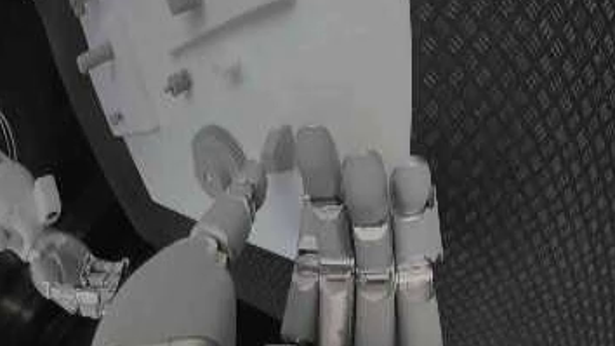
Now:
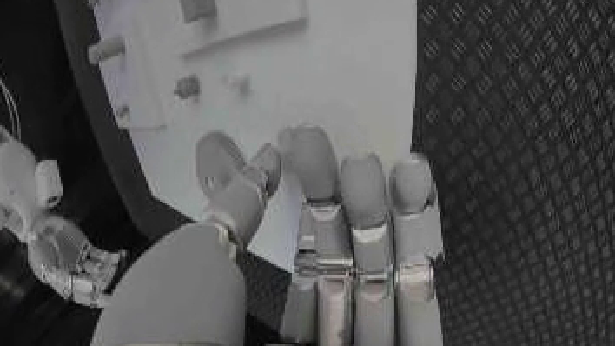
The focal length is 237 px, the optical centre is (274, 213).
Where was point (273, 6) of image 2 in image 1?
out of view
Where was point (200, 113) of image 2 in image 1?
[194, 109]
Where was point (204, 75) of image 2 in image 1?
[194, 68]
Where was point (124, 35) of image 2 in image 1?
[112, 40]
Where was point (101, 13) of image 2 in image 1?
[88, 21]
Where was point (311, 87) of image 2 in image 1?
[305, 67]
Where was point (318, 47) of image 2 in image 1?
[309, 24]
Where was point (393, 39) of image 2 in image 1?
[386, 6]
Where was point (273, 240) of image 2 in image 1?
[276, 231]
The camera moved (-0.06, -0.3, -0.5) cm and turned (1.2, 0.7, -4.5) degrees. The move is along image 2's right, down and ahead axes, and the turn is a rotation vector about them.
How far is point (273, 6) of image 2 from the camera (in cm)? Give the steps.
Match in image 1: out of view, so can't triangulate
Estimated depth ≈ 10.1 cm
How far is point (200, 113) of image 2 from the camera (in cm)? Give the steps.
Match in image 1: (194, 109)
Lens distortion: too large to triangulate
Estimated depth ≈ 18.9 cm
